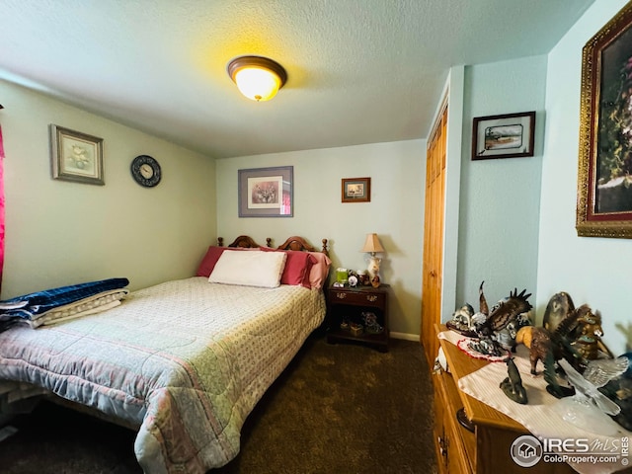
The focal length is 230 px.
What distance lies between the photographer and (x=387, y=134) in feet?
7.99

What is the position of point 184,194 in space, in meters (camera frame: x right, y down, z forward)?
(-1.61, -0.53, 2.87)

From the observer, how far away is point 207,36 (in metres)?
1.14

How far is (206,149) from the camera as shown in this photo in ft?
9.62

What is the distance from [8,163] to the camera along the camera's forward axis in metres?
1.57

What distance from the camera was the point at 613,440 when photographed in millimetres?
579

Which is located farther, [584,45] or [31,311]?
[31,311]

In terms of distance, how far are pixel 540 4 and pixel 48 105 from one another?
302 centimetres

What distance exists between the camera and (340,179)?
9.29 feet

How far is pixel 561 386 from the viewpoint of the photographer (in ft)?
2.42

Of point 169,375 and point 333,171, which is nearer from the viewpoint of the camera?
point 169,375

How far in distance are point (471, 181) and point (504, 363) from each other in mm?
955

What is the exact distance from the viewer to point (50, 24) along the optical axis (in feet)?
3.55

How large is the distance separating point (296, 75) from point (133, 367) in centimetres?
180

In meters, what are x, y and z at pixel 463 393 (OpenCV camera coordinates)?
(0.48, 0.51, 0.77)

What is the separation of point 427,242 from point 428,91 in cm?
130

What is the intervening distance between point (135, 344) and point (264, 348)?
2.33 feet

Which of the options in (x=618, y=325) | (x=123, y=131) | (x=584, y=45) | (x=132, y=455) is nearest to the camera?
(x=618, y=325)

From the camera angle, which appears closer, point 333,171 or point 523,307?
point 523,307

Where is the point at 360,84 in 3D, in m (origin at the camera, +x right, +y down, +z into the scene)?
(0.30, -1.02, 1.56)

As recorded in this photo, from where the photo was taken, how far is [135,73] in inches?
56.4

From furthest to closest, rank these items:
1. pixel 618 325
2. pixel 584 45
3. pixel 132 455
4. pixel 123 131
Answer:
pixel 123 131
pixel 132 455
pixel 584 45
pixel 618 325

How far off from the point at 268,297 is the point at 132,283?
1.43 meters
